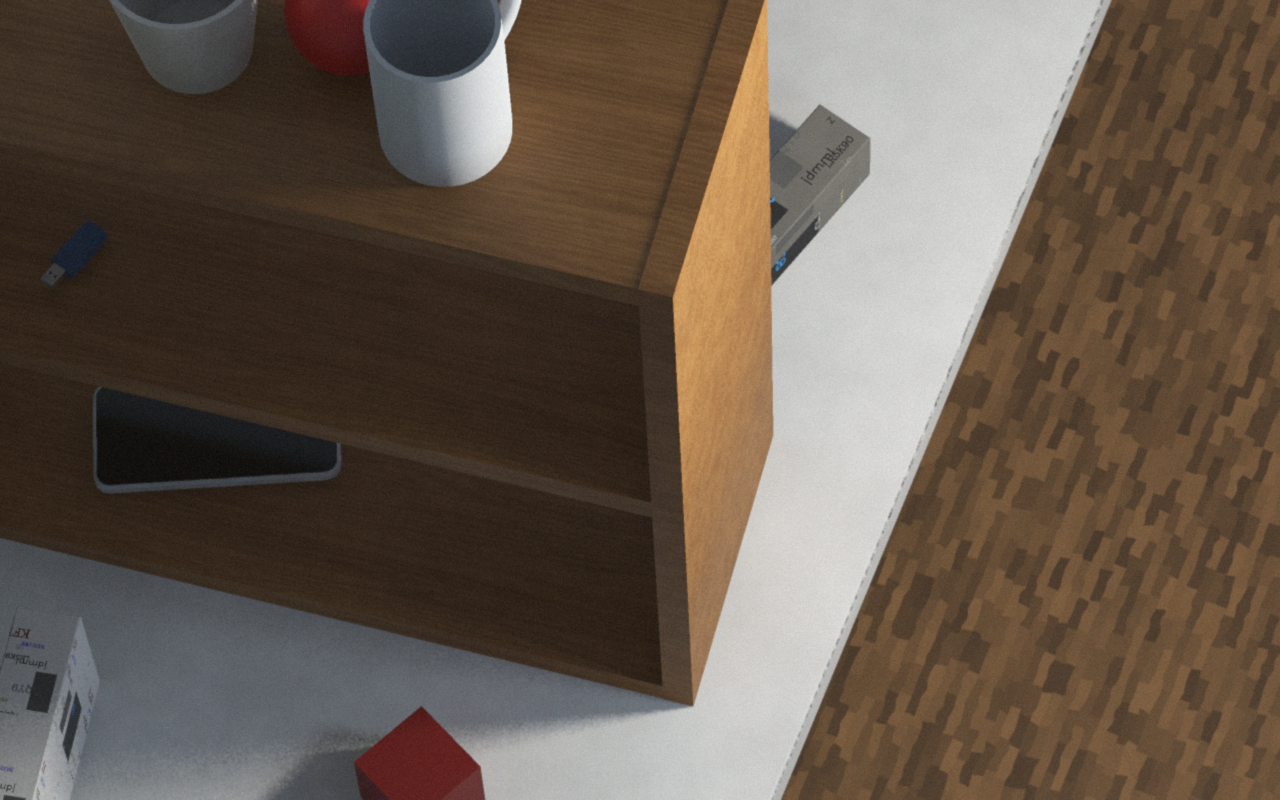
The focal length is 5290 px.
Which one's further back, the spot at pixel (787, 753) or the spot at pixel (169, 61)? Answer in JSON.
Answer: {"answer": "spot at pixel (787, 753)"}
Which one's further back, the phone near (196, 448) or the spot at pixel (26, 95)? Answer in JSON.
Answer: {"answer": "phone near (196, 448)"}
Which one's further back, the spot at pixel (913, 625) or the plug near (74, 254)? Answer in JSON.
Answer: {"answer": "spot at pixel (913, 625)"}
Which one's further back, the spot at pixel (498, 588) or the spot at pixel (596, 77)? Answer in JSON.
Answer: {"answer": "spot at pixel (498, 588)"}
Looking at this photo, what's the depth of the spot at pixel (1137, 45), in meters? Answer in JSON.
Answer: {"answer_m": 4.12}
